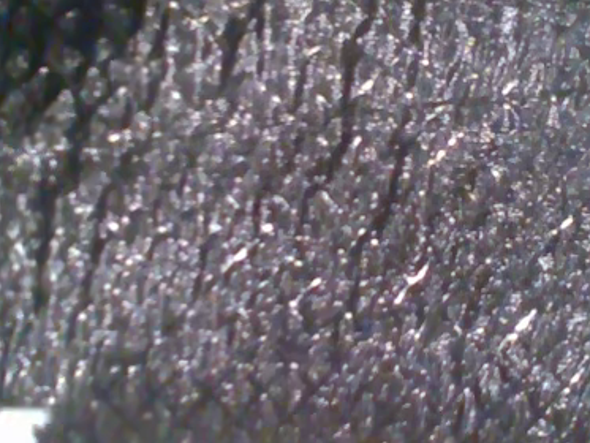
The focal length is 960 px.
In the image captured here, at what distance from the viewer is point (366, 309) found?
0.755ft

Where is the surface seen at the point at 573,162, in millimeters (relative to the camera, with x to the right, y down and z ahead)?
(71, -15, 243)

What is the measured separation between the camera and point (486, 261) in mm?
234

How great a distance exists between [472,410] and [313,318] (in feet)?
0.141

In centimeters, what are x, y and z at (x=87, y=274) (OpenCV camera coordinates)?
(-4.8, 1.2, 23.1)

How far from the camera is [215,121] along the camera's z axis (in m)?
0.241

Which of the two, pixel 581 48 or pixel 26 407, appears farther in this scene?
pixel 581 48

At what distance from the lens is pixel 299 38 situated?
249 mm

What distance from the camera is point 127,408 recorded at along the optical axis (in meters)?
0.227

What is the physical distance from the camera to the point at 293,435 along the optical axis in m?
0.227

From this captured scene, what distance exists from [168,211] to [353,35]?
0.066 m

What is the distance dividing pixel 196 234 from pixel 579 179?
9.7 centimetres

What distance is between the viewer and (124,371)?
22.8 cm

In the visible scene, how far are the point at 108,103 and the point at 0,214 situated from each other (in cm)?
3.6

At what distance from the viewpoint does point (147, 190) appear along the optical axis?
23.5cm

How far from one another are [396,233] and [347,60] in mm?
47

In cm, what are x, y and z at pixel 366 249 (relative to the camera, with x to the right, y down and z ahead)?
(1.7, 0.7, 23.3)

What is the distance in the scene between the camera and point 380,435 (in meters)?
0.227
